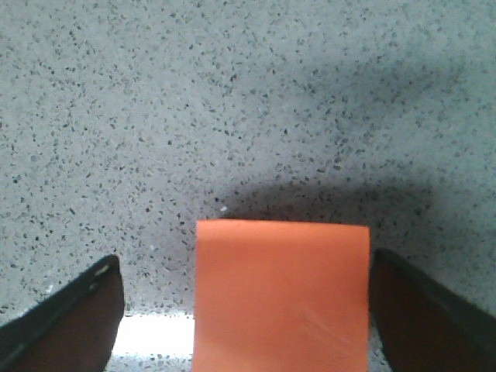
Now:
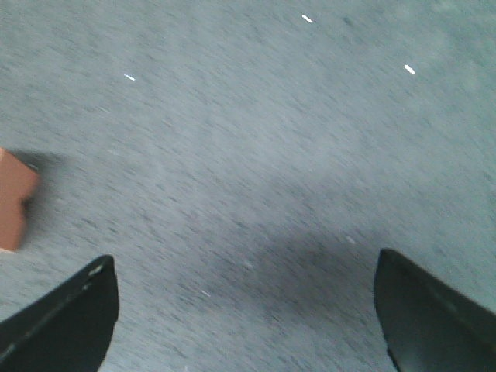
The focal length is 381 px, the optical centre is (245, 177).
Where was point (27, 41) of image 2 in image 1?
out of view
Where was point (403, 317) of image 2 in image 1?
on the gripper
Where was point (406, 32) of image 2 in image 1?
out of view
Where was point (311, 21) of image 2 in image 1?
out of view
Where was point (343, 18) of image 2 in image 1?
out of view
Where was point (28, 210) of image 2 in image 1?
out of view
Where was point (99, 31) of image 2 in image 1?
out of view
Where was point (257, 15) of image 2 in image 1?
out of view
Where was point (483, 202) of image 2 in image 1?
out of view
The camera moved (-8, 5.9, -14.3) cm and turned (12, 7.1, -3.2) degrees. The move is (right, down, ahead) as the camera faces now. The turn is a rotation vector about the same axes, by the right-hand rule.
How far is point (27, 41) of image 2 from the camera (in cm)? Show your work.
In image 1: out of view, so can't triangulate
Depth ≈ 33.8 cm
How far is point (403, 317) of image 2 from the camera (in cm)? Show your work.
In image 1: it moves with the camera, so can't triangulate
Depth ≈ 9.8 cm
